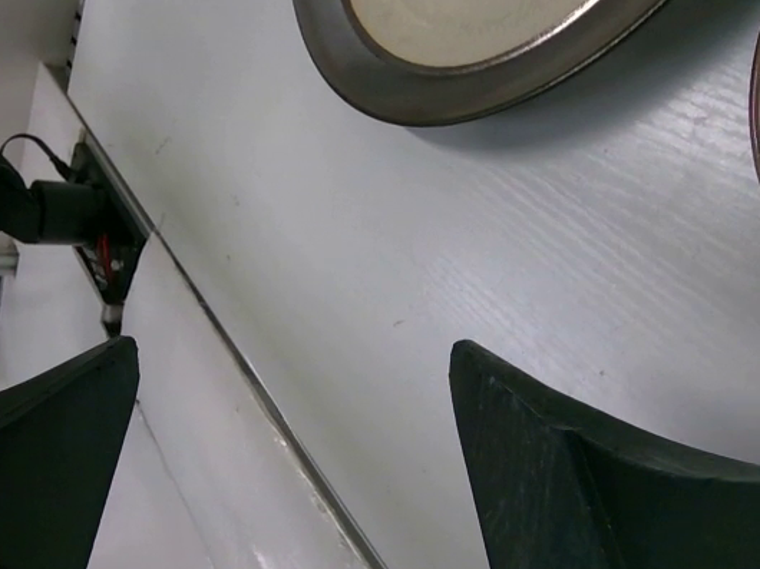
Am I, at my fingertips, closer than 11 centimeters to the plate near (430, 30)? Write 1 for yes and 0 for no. 0
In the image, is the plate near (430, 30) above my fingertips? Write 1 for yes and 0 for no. 1
